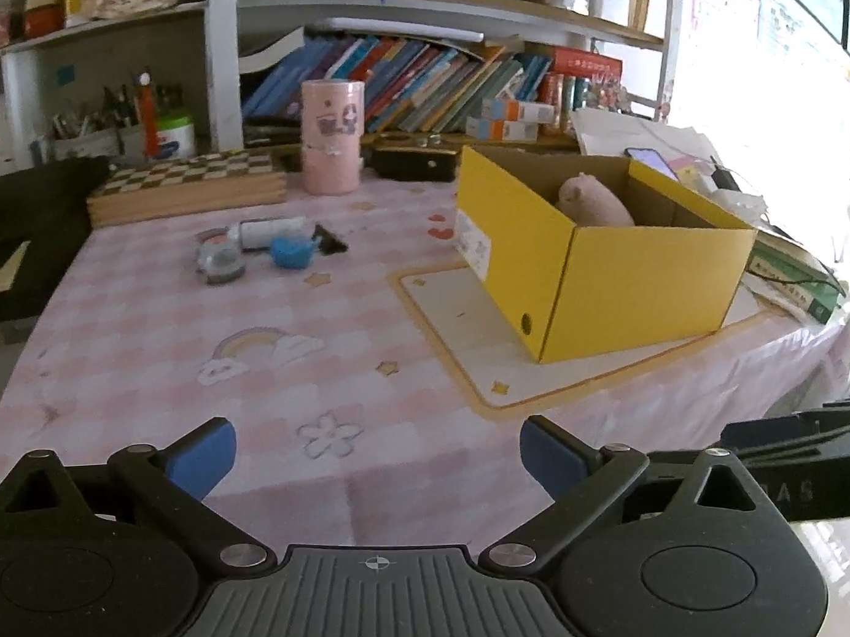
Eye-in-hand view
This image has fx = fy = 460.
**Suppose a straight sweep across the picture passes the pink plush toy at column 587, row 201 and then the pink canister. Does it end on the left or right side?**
Left

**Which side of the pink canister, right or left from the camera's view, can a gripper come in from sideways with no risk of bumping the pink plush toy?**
Left

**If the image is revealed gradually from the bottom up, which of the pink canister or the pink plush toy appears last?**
The pink canister

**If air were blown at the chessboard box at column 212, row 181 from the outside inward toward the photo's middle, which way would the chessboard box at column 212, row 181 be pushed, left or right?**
Right

